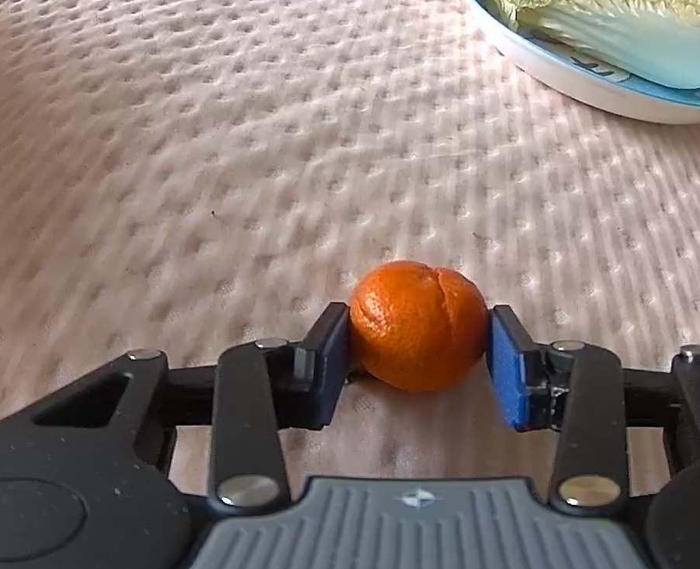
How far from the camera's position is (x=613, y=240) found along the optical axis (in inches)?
8.62

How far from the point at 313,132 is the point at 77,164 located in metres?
0.101

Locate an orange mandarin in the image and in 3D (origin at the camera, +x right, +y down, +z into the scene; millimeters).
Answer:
(418,335), at (16, 12, 134)

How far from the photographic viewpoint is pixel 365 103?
0.859 ft

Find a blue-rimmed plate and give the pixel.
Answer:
(608, 81)

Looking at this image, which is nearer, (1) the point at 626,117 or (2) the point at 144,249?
(2) the point at 144,249

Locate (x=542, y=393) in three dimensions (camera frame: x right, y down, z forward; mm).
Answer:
(36, 21, 104)

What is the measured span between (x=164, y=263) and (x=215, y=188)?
0.040 metres

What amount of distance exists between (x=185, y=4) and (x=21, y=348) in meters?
0.243

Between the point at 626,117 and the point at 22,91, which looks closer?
the point at 22,91

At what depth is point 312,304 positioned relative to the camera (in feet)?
0.600

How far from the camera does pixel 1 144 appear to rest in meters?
0.209

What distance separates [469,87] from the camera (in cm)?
28.6

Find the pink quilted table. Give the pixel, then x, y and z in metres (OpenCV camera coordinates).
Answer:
[189, 131], at (-0.069, -0.063, 0.232)

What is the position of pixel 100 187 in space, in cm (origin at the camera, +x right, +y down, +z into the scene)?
(-9.6, -3.3, 20.4)

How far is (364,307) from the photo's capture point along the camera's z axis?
0.140 meters

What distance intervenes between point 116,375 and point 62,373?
0.237 feet

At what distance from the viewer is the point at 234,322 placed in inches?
6.87

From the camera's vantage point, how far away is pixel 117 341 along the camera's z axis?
163 millimetres
